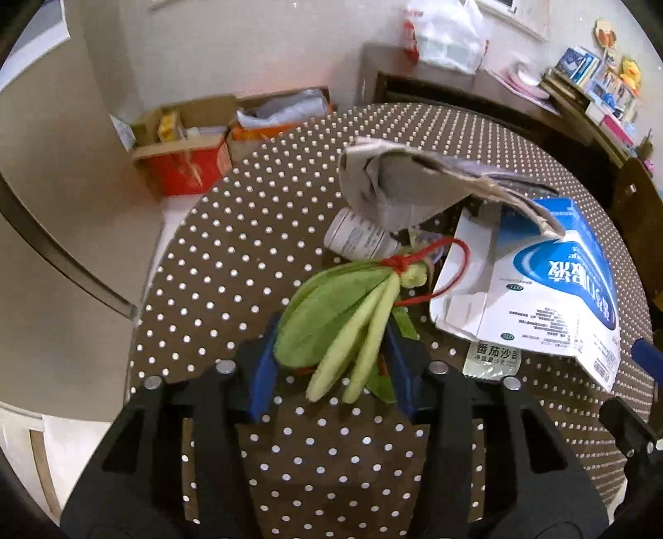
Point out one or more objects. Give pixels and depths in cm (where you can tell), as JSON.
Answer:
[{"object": "small sachet", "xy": [491, 357], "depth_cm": 11.7}, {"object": "small white bottle", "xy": [356, 239], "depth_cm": 12.8}, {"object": "dotted table", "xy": [323, 456], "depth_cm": 9.3}, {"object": "red string", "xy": [468, 258]}]

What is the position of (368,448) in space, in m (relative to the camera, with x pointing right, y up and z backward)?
(0.017, -0.091, -0.096)

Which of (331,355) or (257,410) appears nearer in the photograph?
(257,410)

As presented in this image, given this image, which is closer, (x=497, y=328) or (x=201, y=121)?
(x=497, y=328)

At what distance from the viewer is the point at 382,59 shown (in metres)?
0.550

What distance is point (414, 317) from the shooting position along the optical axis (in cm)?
13.2

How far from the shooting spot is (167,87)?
74.7 centimetres

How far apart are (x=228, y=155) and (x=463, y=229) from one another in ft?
3.128

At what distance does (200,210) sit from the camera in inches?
6.33

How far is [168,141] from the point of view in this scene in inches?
31.66

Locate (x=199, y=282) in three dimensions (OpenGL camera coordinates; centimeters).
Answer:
(-7.7, -1.5, -13.4)

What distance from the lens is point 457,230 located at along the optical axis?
0.486ft

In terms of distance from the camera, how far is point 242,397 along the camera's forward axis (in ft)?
0.212

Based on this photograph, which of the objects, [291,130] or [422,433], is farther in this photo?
[291,130]

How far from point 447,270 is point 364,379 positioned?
0.252ft

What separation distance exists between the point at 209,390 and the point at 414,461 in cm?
10.3

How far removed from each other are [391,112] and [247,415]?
28.7 cm

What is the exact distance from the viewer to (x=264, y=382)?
77 mm
